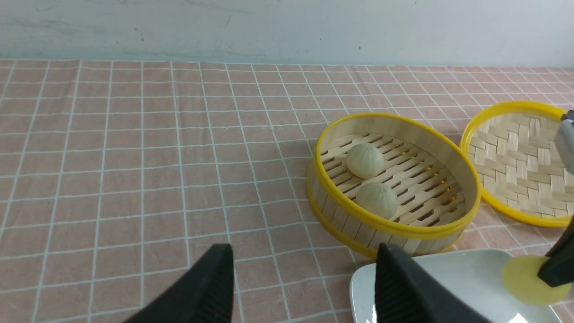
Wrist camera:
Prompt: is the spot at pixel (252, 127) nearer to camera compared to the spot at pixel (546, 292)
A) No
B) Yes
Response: A

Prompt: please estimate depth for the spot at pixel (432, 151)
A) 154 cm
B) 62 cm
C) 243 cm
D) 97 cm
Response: B

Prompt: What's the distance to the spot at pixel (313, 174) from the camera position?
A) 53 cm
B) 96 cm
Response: A

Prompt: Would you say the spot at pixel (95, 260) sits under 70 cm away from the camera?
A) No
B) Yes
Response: B

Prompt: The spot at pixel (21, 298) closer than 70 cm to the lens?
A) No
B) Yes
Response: B

